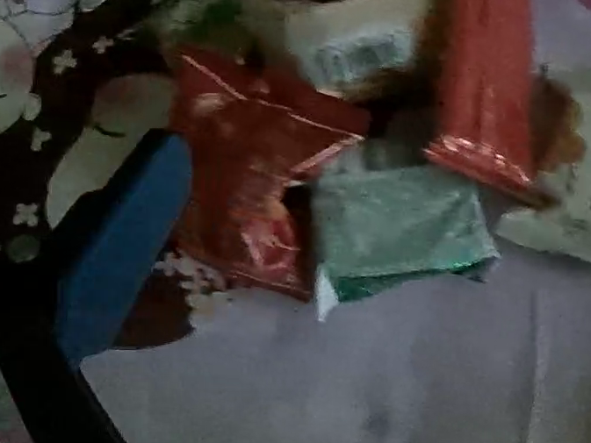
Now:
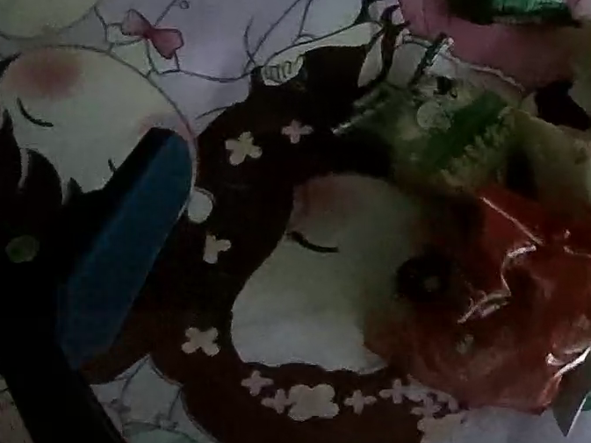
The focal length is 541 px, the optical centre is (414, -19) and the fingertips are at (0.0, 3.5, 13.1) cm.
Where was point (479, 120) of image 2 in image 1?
[229, 11]
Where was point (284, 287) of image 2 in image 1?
[84, 166]
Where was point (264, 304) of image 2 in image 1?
[69, 181]
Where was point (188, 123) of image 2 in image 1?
[30, 48]
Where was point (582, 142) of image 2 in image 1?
[284, 4]
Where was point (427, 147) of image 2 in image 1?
[180, 36]
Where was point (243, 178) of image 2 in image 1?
[63, 83]
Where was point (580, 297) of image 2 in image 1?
[258, 142]
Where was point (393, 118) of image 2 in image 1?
[159, 17]
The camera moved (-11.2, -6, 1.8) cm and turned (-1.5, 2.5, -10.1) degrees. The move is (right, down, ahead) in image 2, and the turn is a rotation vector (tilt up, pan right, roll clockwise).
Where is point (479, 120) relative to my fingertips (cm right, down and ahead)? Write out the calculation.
Match in image 1: (229, 11)
Lens distortion: small
With the camera's turn undone = (229, 11) rotated by (1.5, -2.5, 10.1) degrees = (201, -38)
Parallax in x = 201 - 479 = -278 px
Pixels from centre = 201 - 414 = -213 px
Depth = (focal length · move right - pixels from centre · move ahead) / parallax = (541 · (-11.2) - (-213) · 1.8) / (-278) = (-6059.2 - (-383.4)) / (-278) = -5675.8 / (-278) = 20.4 cm
Right of the camera ≈ 2.5 cm
Down from the camera ≈ 5.4 cm
From the fingertips = (right, down, depth) - fingertips = (2.5, 5.4, 20.4) - (0.0, 3.5, 13.1) = (2.5, 1.9, 7.3) cm
Would closing now pinch that exact spot? no
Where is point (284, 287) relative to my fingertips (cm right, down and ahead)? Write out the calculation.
Match in image 1: (84, 166)
Lens distortion: too large to triangulate
Depth ≈ 16.3 cm
Right of the camera ≈ -4.5 cm
Down from the camera ≈ 10.7 cm
From the fingertips = (right, down, depth) - fingertips = (-4.5, 10.7, 16.3) - (0.0, 3.5, 13.1) = (-4.5, 7.2, 3.2) cm
Would closing now pinch that exact spot? no
